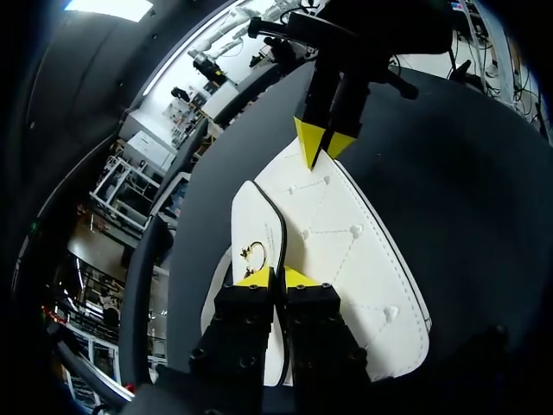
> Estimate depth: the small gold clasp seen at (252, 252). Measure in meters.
Roughly 0.148 metres
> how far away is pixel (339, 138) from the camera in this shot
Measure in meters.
Roughly 0.134 metres
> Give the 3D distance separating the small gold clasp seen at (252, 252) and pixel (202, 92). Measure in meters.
Roughly 5.184 metres
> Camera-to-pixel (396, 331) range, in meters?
Roughly 0.057 metres
